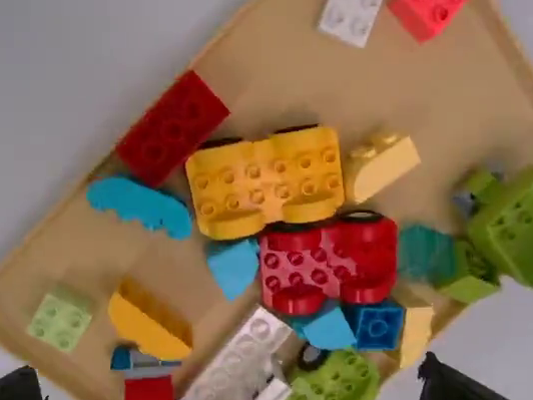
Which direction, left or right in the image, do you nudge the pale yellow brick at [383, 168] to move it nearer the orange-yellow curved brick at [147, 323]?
left
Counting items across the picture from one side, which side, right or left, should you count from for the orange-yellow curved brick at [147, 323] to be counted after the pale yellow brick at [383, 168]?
right
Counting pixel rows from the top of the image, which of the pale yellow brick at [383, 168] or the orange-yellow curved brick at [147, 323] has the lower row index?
the pale yellow brick
